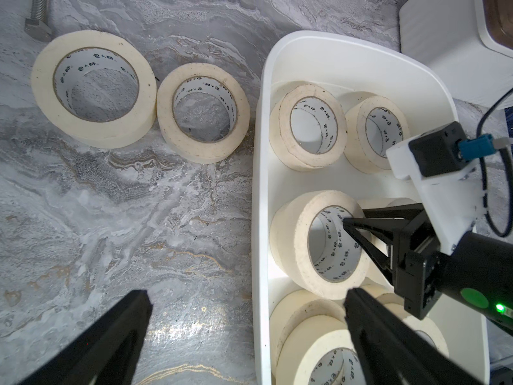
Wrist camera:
Swinging the camera to the left, is the bolt seen at (37, 28) lost from view earlier or later than the middle of the current shot?
later
If someone behind the camera can't find the art tape roll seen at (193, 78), should I say check to the left or right of the bolt seen at (37, 28)?
right
